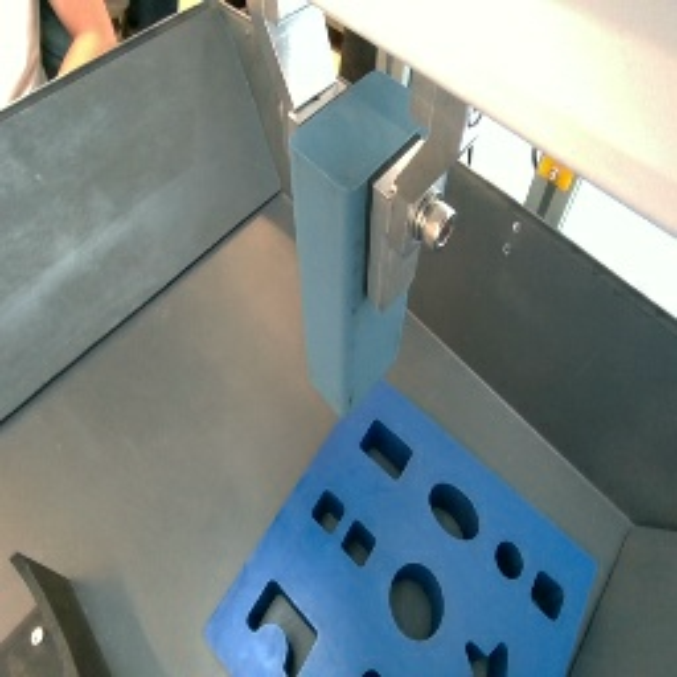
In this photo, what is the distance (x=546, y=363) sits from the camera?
16.13 inches

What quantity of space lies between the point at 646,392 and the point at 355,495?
25.9 cm

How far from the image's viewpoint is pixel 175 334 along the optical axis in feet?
1.651

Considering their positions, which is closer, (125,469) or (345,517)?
(345,517)

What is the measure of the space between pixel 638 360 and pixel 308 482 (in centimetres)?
29.5

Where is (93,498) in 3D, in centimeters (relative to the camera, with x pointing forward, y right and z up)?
(41.7, -24.1, -12.3)

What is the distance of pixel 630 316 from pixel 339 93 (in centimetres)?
32.7

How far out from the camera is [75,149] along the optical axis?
43.5 centimetres

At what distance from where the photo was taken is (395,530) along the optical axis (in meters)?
0.353

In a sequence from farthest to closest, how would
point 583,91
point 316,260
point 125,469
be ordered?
point 125,469
point 316,260
point 583,91

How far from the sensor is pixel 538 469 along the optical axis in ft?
1.399

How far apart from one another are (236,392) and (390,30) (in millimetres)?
415

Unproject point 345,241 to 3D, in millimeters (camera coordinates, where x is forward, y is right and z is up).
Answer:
(126, 4, 22)

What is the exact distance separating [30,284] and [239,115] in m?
0.289

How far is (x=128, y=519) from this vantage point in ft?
1.336

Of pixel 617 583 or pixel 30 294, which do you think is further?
pixel 30 294

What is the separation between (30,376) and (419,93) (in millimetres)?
514

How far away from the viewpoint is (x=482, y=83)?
2.80 inches

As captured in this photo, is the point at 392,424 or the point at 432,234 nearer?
the point at 432,234

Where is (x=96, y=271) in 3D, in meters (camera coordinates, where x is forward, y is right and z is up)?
(0.477, -0.273, 0.059)

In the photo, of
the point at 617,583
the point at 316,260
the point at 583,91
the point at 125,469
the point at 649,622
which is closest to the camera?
the point at 583,91

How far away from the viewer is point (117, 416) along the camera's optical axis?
0.456 metres

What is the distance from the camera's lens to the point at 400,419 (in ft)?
1.309
